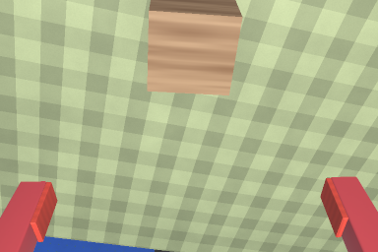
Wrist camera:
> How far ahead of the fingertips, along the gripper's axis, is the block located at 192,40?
0.093 metres
